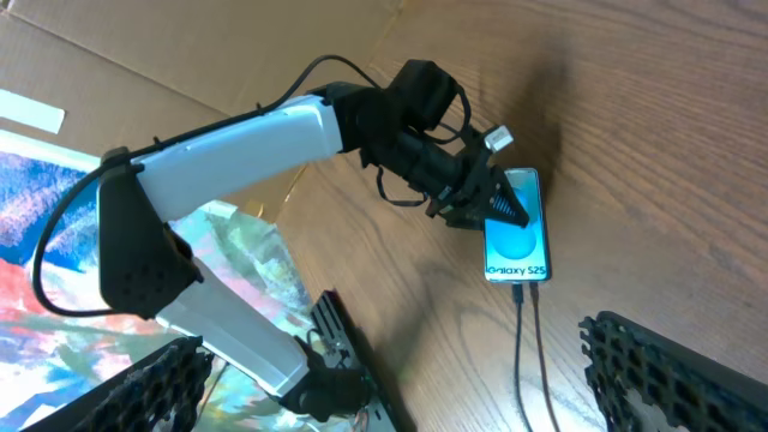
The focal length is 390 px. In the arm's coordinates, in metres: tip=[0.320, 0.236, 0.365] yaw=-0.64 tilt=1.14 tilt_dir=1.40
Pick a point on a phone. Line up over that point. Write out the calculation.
Phone: at (516, 244)
Going straight down, the gripper lands at: (691, 412)
Offset right in the image ~ -0.111 m
Offset up in the image ~ 0.181 m
Image right, in the arm's axes = (cos(yaw), sin(yaw)) = (cos(-0.64), sin(-0.64)) = (0.802, -0.597)
Image up, in the arm's axes = (-sin(yaw), cos(yaw)) = (0.597, 0.802)
Move = offset right * image right + offset up * image up = -0.111 * (0.802, -0.597) + 0.181 * (0.597, 0.802) = (0.019, 0.211) m
Goal = tip + move = (0.320, 0.236) + (0.019, 0.211) = (0.339, 0.447) m
Length of the move = sqrt(0.019**2 + 0.211**2) = 0.212 m
Lined up before moving (within 0.02 m)? 0.212 >= 0.02, so no
